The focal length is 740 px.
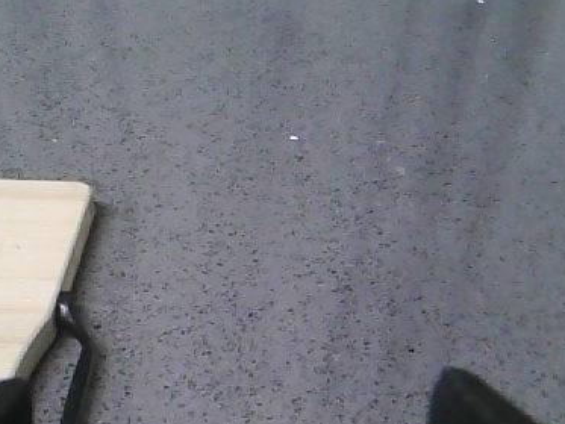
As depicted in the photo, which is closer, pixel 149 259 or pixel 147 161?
pixel 149 259

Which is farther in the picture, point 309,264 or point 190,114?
point 190,114

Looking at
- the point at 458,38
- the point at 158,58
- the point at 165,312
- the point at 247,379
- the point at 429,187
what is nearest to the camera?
the point at 247,379

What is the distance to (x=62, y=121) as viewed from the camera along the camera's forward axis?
0.487 m

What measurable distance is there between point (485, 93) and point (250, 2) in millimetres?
223

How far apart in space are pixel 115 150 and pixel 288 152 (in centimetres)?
10.9

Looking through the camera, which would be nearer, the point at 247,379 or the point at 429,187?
the point at 247,379

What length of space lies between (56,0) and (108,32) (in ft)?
0.257

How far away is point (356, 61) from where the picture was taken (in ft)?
1.855

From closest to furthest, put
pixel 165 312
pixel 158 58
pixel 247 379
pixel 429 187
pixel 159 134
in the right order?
pixel 247 379 → pixel 165 312 → pixel 429 187 → pixel 159 134 → pixel 158 58

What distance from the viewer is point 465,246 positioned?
405 mm

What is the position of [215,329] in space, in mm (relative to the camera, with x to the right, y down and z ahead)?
(-32, 56, 351)

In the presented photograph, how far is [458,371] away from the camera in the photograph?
0.381ft

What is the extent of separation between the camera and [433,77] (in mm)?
548

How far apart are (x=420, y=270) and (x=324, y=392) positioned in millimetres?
96

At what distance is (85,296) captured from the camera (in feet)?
1.197

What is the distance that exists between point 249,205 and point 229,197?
1.3 cm

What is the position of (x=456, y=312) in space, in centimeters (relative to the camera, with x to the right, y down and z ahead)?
(8.5, 4.9, 36.7)

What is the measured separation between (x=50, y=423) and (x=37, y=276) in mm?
75

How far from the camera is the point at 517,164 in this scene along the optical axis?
0.466m

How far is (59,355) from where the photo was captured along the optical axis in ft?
1.098

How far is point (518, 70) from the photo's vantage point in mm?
560

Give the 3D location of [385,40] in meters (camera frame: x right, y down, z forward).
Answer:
(0.081, -0.135, 0.593)
